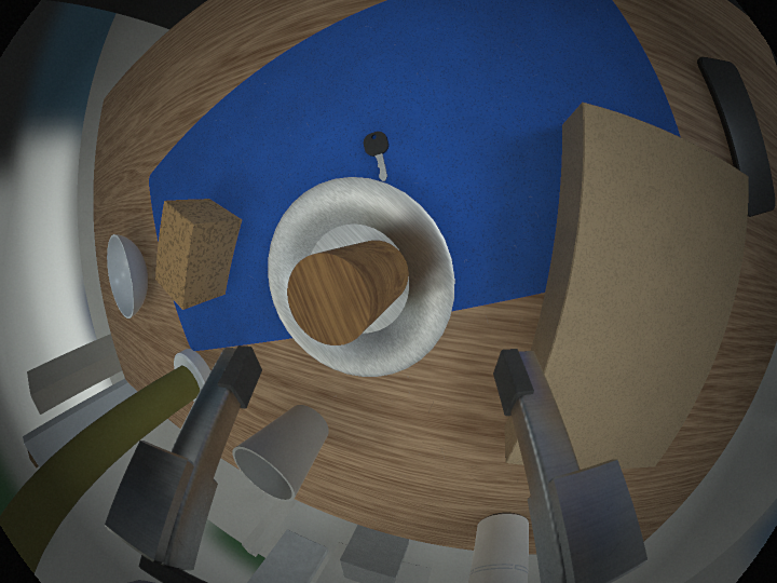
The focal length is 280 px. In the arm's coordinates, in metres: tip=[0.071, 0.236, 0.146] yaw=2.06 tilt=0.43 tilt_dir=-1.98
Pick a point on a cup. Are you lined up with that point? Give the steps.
Cup: pixel (283, 451)
Going straight down, the gripper lands at: (424, 294)
Offset right in the picture ≈ -0.108 m
Offset up in the picture ≈ -0.139 m
Picture right, in the arm's axes = (cos(yaw), sin(yaw)) = (cos(2.06), sin(2.06)) = (-0.470, 0.883)
Picture up, in the arm's axes = (-sin(yaw), cos(yaw)) = (-0.883, -0.470)
Move = offset right * picture right + offset up * picture up = -0.108 * (-0.470, 0.883) + (-0.139) * (-0.883, -0.470) = (0.173, -0.030) m
Target = tip + move = (0.071, 0.236) + (0.173, -0.030) = (0.244, 0.206) m
Length of the move = sqrt(0.173^2 + (-0.030)^2) = 0.176 m
Lined up (within 0.02 m)? 0.176 >= 0.02, so no
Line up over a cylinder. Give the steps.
Cylinder: pixel (345, 289)
Going straight down, the gripper lands at: (424, 294)
Offset right in the picture ≈ -0.027 m
Offset up in the picture ≈ 0.020 m
Picture right, in the arm's axes = (cos(yaw), sin(yaw)) = (cos(2.06), sin(2.06)) = (-0.470, 0.883)
Picture up, in the arm's axes = (-sin(yaw), cos(yaw)) = (-0.883, -0.470)
Move = offset right * picture right + offset up * picture up = -0.027 * (-0.470, 0.883) + 0.020 * (-0.883, -0.470) = (-0.005, -0.033) m
Target = tip + move = (0.071, 0.236) + (-0.005, -0.033) = (0.066, 0.203) m
Length of the move = sqrt((-0.005)^2 + (-0.033)^2) = 0.033 m
Lined up before the move (within 0.02 m)? 0.033 >= 0.02, so no
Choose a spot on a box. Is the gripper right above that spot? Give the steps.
Box: pixel (636, 284)
Going straight down, the gripper lands at: (424, 294)
Offset right in the picture ≈ 0.136 m
Offset up in the picture ≈ 0.026 m
Picture right, in the arm's axes = (cos(yaw), sin(yaw)) = (cos(2.06), sin(2.06)) = (-0.470, 0.883)
Picture up, in the arm's axes = (-sin(yaw), cos(yaw)) = (-0.883, -0.470)
Move = offset right * picture right + offset up * picture up = 0.136 * (-0.470, 0.883) + 0.026 * (-0.883, -0.470) = (-0.087, 0.108) m
Target = tip + move = (0.071, 0.236) + (-0.087, 0.108) = (-0.016, 0.344) m
Length of the move = sqrt((-0.087)^2 + 0.108^2) = 0.139 m
Lined up (within 0.02 m)? 0.139 >= 0.02, so no
